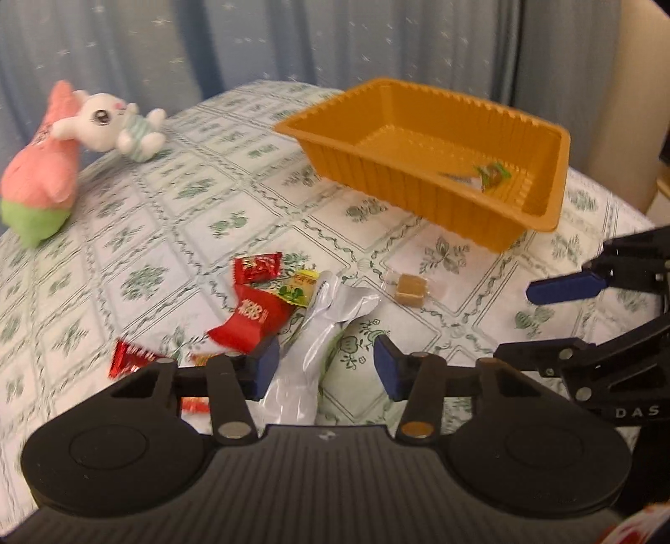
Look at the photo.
how far the spot at pixel x=258, y=213 from the point at x=318, y=335
Tell me briefly.
About 15.9 centimetres, straight-line.
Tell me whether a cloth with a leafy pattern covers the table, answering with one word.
Yes
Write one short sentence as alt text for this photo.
Black robot grippers face a patterned table holding wrapped treats, an orange basket and plush toys.
Does the point at x=318, y=335 appear closer to the camera than the spot at pixel x=112, y=310 in this picture? (yes/no)
yes
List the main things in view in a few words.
Plastic basket, wrapped snacks, white plastic-wrapped utensil, plush toys, tablecloth, curtain, robot grippers
Tell me how far into the scene the spot at pixel x=429, y=214 sits, measured from the camera. Tell me briefly.
Estimated at 26.1 centimetres.
